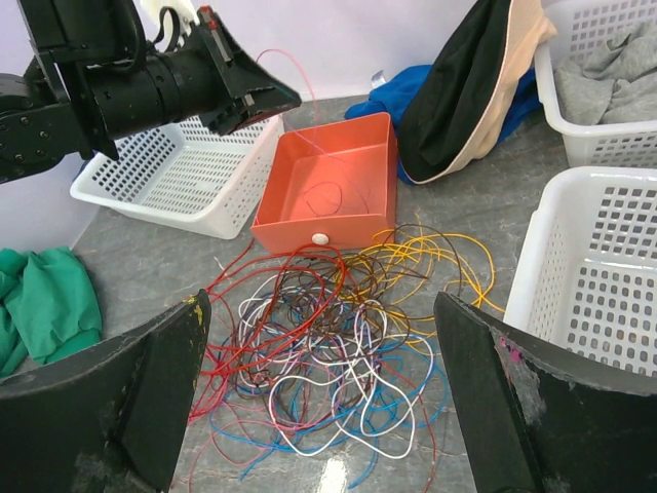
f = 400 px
Check whether the distance from the camera to pixel [222, 222] is below 300 mm.
(A) Yes (B) No
=> (B) No
Check whether the distance from the camera to the tray @ [329, 195] is below 900 mm.
(A) No (B) Yes
=> (B) Yes
Check whether the distance from the camera to pixel [376, 52] is below 1000 mm.
(A) Yes (B) No
=> (A) Yes
Check whether the distance from the camera to pixel [443, 259] is below 780 mm.
(A) Yes (B) No
=> (A) Yes
